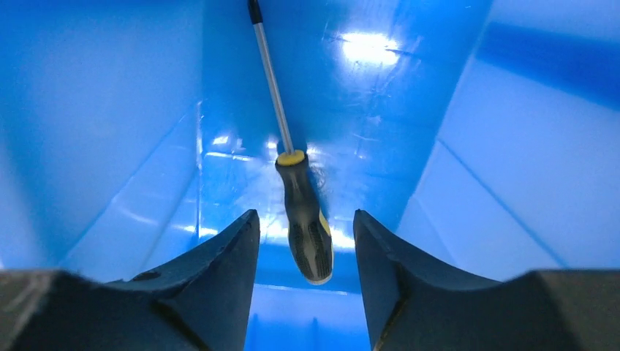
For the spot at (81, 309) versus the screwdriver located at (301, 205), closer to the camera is the spot at (81, 309).
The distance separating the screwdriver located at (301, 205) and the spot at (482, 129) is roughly 97 mm.
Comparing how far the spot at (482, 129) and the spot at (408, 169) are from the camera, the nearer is the spot at (482, 129).
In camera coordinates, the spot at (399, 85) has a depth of 161 mm.
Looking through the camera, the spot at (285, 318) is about 214 mm away.
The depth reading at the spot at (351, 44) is 150 mm.
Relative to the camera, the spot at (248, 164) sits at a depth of 180 mm.
